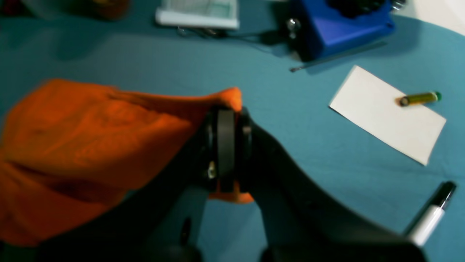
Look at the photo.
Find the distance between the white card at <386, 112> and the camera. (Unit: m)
0.269
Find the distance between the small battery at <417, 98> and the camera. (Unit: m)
0.261
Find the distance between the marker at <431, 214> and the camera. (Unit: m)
0.229
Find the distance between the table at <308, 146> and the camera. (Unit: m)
0.261
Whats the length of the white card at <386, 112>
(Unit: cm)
14.1
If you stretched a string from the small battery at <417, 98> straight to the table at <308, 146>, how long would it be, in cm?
15.9
